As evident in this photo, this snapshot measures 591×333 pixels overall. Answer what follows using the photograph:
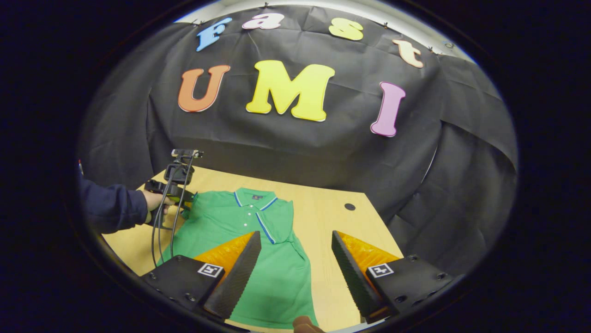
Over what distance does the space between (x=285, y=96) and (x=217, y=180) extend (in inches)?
21.78

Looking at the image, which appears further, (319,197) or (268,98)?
(319,197)

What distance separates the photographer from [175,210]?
392 millimetres

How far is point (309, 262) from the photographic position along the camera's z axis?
33.4cm

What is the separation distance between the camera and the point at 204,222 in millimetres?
390

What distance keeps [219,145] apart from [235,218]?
1.421 feet

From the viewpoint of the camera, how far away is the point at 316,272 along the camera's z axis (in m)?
0.307

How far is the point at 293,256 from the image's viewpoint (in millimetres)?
350

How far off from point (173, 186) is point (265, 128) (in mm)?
488

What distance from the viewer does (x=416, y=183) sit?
0.700 m

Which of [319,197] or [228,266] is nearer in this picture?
[228,266]

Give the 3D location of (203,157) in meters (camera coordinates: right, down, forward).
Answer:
(-0.509, -0.079, 0.695)

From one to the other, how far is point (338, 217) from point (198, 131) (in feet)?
2.683

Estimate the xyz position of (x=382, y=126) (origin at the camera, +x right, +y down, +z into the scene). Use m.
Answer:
(0.421, -0.246, 0.601)

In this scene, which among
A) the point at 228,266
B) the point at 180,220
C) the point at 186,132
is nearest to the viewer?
the point at 228,266

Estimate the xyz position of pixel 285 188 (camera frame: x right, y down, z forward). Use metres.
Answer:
(-0.053, 0.096, 0.719)

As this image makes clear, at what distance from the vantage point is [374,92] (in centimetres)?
54.1

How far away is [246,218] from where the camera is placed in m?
0.468

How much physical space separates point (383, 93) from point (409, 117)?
0.678 ft

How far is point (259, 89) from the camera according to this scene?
1.865 ft

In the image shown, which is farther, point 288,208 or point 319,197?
point 319,197

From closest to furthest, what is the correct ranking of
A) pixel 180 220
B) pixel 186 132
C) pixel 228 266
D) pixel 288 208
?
1. pixel 228 266
2. pixel 180 220
3. pixel 288 208
4. pixel 186 132

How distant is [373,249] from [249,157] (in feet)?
2.252
